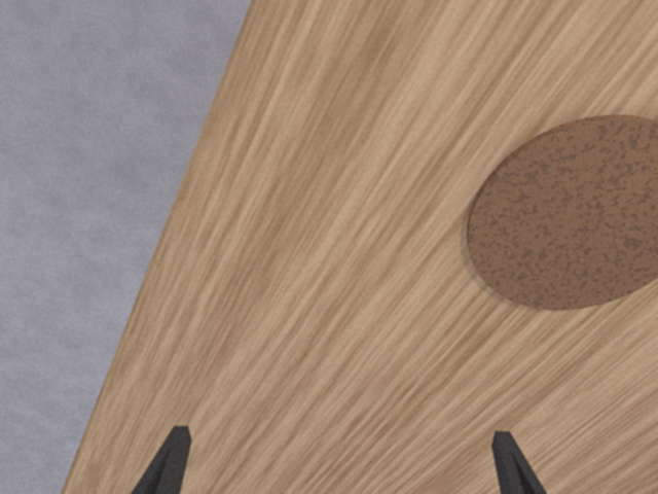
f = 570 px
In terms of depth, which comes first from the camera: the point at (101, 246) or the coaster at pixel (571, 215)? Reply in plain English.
Of the coaster at pixel (571, 215) and the point at (101, 246), the one nearer the lens is the coaster at pixel (571, 215).
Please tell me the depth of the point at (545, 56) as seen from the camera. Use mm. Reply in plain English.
The distance between the lens and the point at (545, 56) is 214 mm.
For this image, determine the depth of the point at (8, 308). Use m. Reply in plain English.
From where the picture was taken, the point at (8, 308) is about 1.469 m away.
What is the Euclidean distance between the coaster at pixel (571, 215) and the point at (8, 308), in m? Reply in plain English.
Straight-line distance, the coaster at pixel (571, 215) to the point at (8, 308): 1.540 m.
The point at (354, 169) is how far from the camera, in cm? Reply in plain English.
The point at (354, 169) appears at a camera distance of 24.5 cm.
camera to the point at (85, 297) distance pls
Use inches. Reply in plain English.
The distance between the lens and the point at (85, 297) is 56.8 in.
